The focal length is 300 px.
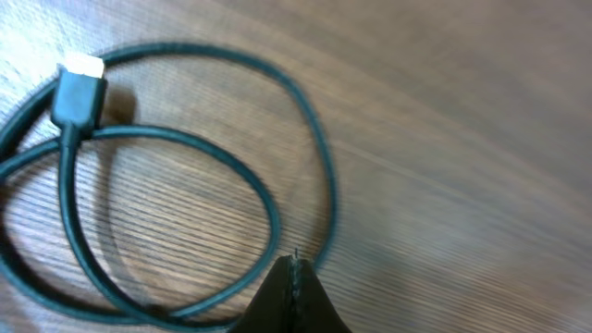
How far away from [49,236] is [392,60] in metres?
0.20

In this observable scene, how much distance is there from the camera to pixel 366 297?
16.9cm

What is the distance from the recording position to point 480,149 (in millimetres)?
198

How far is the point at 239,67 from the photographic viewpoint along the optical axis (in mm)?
152

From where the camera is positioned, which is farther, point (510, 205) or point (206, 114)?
point (510, 205)

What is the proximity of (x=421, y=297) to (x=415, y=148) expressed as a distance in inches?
3.55

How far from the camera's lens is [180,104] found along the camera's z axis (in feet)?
0.47

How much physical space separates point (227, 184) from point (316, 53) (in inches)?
3.40

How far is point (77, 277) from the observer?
12.8 cm

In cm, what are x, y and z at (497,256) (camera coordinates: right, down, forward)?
(13.5, 6.0, 19.9)

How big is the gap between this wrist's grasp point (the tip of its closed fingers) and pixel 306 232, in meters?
0.07

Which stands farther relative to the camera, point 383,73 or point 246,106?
point 383,73

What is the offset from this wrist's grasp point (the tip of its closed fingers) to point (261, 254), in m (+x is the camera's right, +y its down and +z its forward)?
(-0.017, 0.011, 0.057)

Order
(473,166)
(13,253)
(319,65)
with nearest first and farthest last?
(13,253), (319,65), (473,166)

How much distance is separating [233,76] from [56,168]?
3.48 inches

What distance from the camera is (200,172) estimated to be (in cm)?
14.5

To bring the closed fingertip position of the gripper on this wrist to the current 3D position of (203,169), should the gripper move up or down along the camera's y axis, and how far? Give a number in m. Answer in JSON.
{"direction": "up", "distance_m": 0.033}

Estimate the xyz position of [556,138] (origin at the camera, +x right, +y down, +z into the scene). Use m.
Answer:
(0.193, -0.022, 0.220)

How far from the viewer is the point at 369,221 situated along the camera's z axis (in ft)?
0.56

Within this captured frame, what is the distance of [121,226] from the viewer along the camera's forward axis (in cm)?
13.4

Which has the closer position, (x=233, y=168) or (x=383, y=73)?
(x=233, y=168)

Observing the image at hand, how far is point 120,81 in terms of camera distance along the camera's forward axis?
0.446 ft

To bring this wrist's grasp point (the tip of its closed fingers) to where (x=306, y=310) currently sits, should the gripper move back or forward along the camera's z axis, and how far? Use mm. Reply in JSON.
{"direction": "back", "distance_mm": 34}

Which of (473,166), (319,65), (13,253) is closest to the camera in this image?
(13,253)

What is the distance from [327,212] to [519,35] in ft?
0.63

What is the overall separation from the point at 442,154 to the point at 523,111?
3.11 inches

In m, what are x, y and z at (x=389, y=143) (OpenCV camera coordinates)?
(0.055, -0.014, 0.177)
